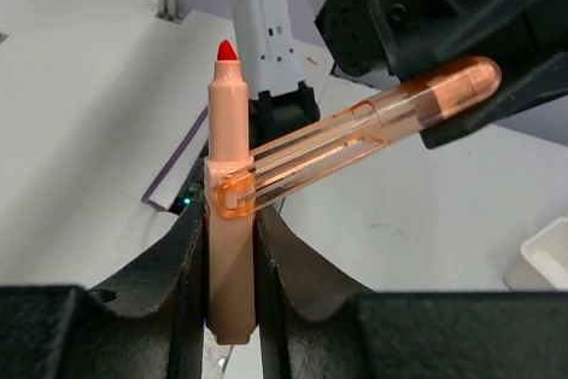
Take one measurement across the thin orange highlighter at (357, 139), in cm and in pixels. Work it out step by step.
Physical size: about 1.3 cm
Opposite edges: (343, 111), (365, 156)
Size in the image = sqrt((365 - 343)^2 + (156 - 111)^2) = 50 px
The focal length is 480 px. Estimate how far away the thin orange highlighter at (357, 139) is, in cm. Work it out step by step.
Depth = focal length * physical size / size in the image = 480 * 1.3 / 50 = 12.5 cm
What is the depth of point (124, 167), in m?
0.610
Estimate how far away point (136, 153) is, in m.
0.626
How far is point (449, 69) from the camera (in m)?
0.127
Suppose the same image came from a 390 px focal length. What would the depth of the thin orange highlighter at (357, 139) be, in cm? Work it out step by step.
Depth = focal length * physical size / size in the image = 390 * 1.3 / 50 = 10.1 cm
